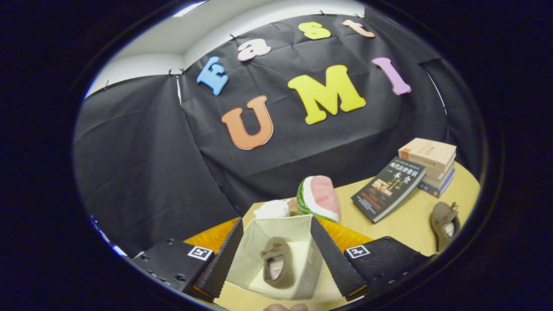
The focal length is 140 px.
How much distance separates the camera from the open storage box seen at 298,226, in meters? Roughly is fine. Approximately 0.33 m.
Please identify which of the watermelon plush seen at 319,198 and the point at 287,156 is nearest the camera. The watermelon plush seen at 319,198.
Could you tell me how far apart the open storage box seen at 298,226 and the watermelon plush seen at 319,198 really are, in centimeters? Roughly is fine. Approximately 15 cm.
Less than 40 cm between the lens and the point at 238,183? Nope.
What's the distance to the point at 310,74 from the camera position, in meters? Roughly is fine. Approximately 0.63 m.
